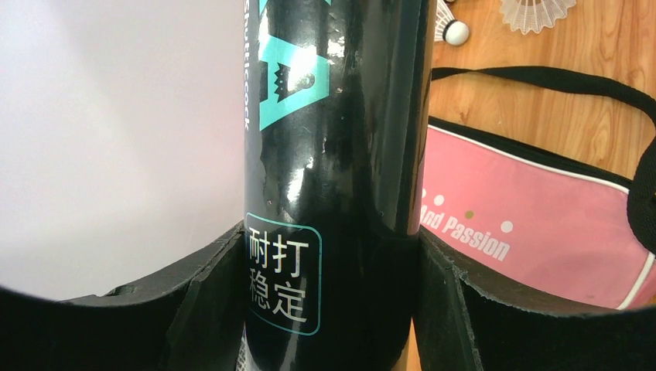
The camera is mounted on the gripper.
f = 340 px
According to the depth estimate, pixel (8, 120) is 540 mm from the camera.
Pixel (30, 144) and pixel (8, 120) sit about 45 mm from each other.
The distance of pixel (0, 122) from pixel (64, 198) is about 147 mm.
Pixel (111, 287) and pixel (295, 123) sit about 696 mm from each other.
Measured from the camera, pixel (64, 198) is 580 mm away.
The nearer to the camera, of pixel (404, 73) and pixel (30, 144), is pixel (404, 73).
